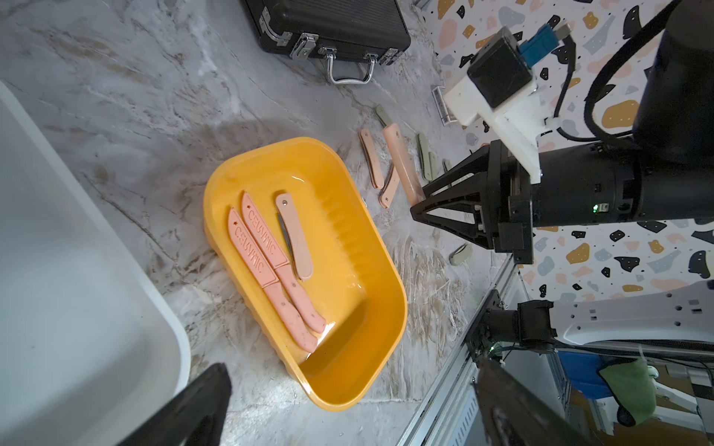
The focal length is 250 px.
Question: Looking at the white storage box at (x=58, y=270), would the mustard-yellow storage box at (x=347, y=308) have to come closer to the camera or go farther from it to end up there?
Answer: closer

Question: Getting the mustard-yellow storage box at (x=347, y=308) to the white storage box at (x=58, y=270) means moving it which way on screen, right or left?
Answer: left

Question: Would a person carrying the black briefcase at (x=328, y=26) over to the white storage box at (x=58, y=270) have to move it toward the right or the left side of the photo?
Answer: left

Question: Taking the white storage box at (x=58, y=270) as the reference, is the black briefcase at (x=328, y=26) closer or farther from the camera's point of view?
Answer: farther

